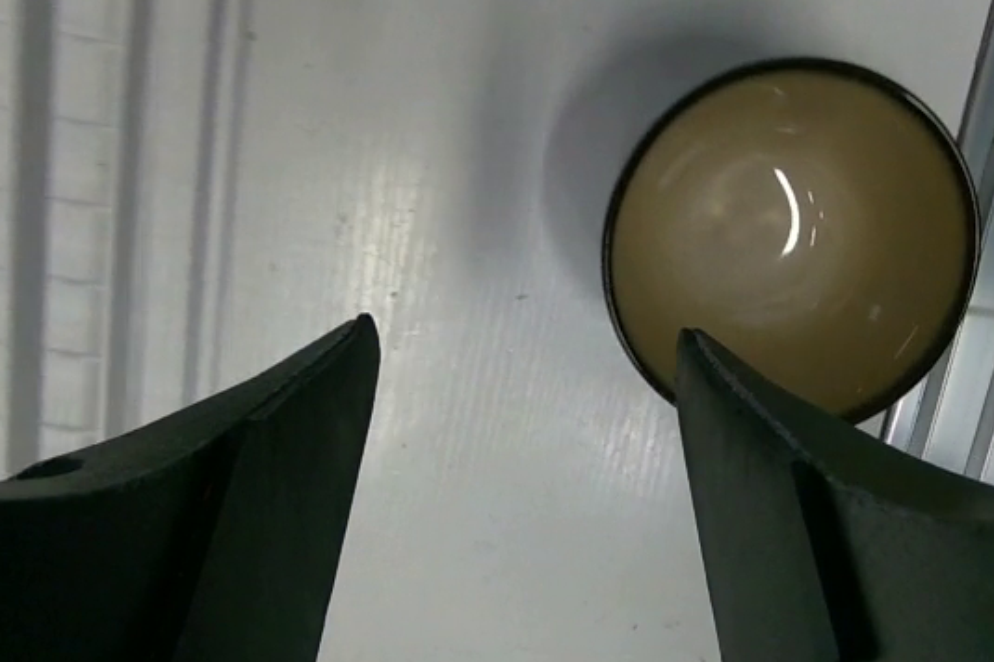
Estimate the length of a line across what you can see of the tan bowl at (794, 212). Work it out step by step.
Physical size ≈ 12.2 cm
Edges: (608, 213), (975, 255)
Size in the image = √((975 − 608)² + (255 − 213)²) = 369 px
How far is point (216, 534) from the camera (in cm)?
8.0
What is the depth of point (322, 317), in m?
0.293
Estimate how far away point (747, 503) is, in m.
0.096
